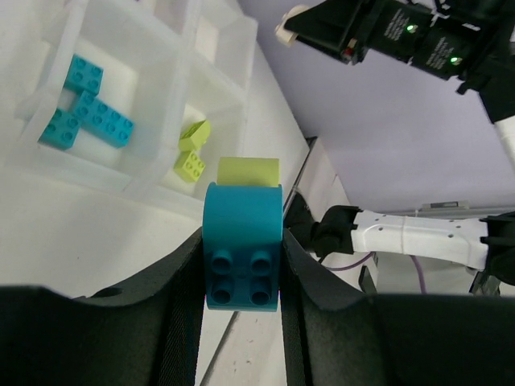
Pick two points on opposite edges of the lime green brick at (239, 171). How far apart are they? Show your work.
Real size ≈ 2.9 cm
Edges: (218, 170), (280, 173)
Size in the image = √((280 - 218)² + (173 - 170)²) = 62 px
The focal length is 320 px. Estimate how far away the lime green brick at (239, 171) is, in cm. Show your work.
Distance from the camera = focal length × real size / size in the image = 320 × 2.9 / 62 = 15.0 cm
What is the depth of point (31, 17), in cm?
31.3
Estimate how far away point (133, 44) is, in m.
0.354
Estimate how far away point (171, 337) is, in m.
0.078
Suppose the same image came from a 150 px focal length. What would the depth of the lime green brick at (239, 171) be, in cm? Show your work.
Distance from the camera = focal length × real size / size in the image = 150 × 2.9 / 62 = 7.0 cm
